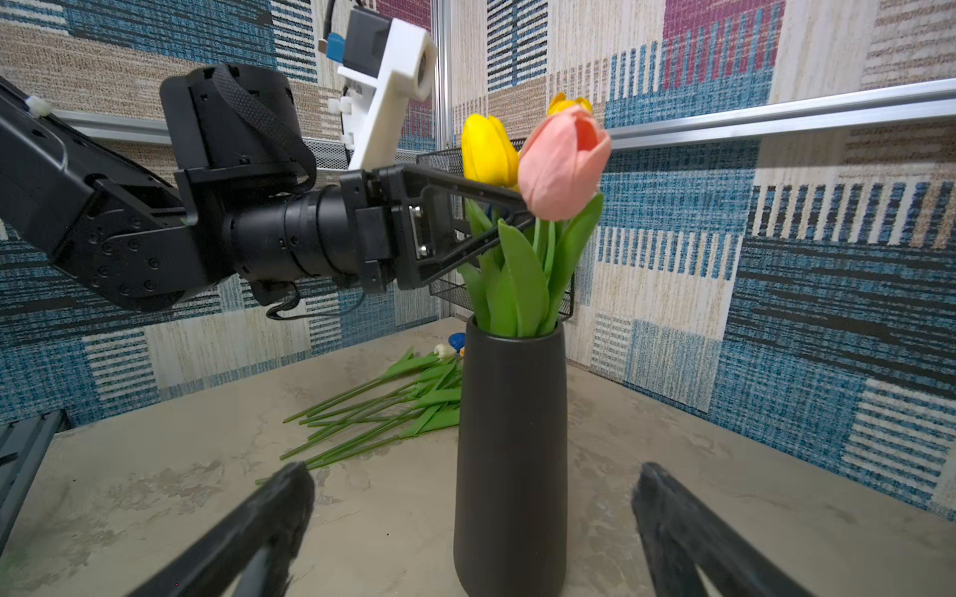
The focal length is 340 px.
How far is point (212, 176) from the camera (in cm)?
20.8
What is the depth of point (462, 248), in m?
0.20
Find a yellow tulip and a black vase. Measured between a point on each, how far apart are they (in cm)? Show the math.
Yellow tulip: pixel (489, 156), depth: about 19.9 cm
Black vase: pixel (513, 428), depth: about 22.5 cm
Difference across the image: about 16.1 cm
Depth difference = 22.5 - 19.9 = 2.6 cm
Distance = sqrt(difference across the image^2 + depth difference^2) = sqrt(16.1^2 + 2.6^2) = 16.3 cm
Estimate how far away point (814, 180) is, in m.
0.40
